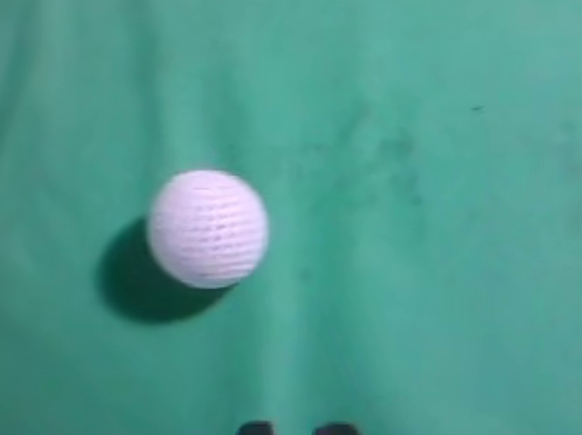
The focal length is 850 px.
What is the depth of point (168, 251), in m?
0.273
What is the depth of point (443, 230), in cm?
30.9
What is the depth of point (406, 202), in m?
0.313
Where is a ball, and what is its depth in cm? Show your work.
Location: (209, 223)
Endpoints: (147, 229), (267, 229)
Span in the image = 267 - 147 = 120 px
Real span: about 3.9 cm
Distance from the camera = focal length * real span / span in the image = 850 * 3.9 / 120 = 27.6 cm
